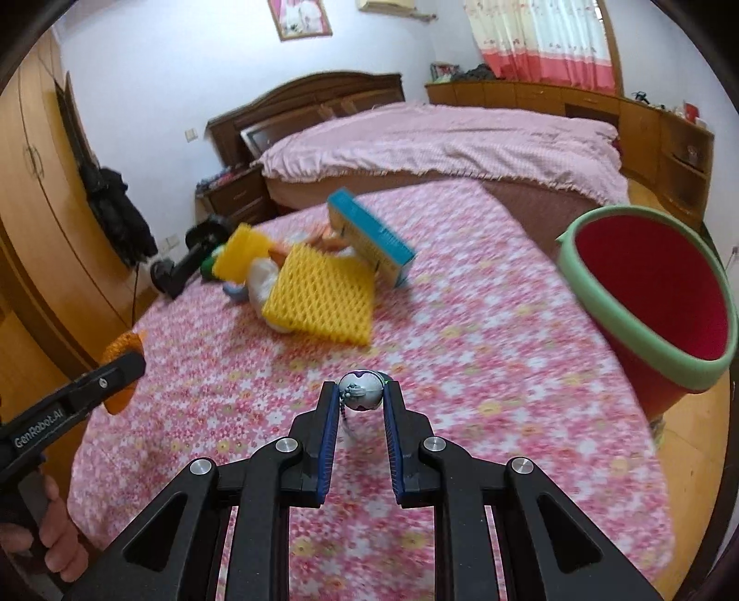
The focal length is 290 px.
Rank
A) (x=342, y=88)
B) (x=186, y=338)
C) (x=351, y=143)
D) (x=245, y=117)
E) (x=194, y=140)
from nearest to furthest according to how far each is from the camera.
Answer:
1. (x=186, y=338)
2. (x=351, y=143)
3. (x=194, y=140)
4. (x=245, y=117)
5. (x=342, y=88)

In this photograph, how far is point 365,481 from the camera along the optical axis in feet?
0.469

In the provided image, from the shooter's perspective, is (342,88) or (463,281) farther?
(342,88)

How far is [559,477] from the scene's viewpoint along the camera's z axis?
0.351 ft

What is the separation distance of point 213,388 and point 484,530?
0.787 ft

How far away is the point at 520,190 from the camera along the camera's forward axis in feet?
2.114

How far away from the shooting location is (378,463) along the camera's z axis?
0.149m

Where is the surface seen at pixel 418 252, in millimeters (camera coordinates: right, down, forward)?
(58, -67, 291)

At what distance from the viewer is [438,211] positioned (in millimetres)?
353

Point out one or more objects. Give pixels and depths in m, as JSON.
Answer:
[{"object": "blue-edged box", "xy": [370, 236], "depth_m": 0.220}]

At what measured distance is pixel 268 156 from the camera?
1.651m

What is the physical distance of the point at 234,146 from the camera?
1.711 meters

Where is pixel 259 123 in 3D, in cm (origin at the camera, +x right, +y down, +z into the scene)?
(-78.5, -146.4, 170.9)

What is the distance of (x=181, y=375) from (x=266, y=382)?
11.9cm

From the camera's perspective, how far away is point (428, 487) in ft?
0.212

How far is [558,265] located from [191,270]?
49.6 centimetres

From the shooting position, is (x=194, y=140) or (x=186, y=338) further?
(x=194, y=140)

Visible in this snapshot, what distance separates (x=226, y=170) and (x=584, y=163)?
6.817 feet
